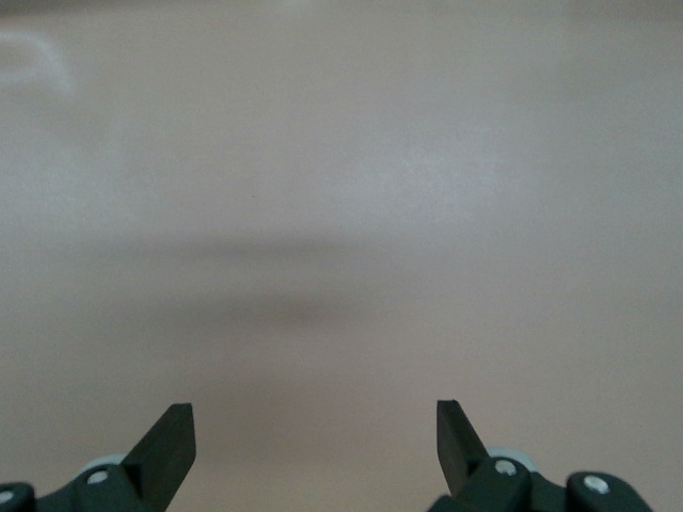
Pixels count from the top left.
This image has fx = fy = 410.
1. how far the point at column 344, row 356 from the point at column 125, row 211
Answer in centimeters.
39.2 cm
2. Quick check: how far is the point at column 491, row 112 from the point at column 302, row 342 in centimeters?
42.9 cm
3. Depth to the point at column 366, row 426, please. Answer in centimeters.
63.2 cm
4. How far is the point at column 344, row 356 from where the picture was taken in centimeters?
62.1 cm
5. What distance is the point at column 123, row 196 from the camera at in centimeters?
60.8 cm
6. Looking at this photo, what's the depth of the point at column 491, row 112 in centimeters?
57.5 cm
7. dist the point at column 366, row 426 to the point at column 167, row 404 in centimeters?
31.2 cm
